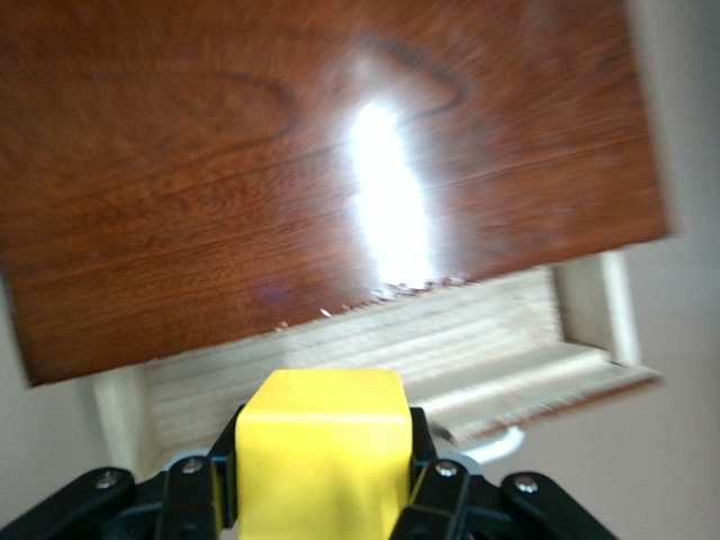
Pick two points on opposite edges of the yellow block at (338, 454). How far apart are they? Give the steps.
Real span ≈ 4.8 cm
Edges: (237, 454), (411, 454)
Span in the image = 411 − 237 = 174 px
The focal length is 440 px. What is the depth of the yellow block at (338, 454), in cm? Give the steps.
Depth = focal length × real span ÷ span in the image = 440 × 4.8 ÷ 174 = 12.1 cm
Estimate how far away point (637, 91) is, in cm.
23.7
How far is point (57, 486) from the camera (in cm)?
28.1
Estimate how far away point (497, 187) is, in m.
0.224
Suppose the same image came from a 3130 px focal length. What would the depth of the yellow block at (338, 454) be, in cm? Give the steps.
Depth = focal length × real span ÷ span in the image = 3130 × 4.8 ÷ 174 = 86.3 cm
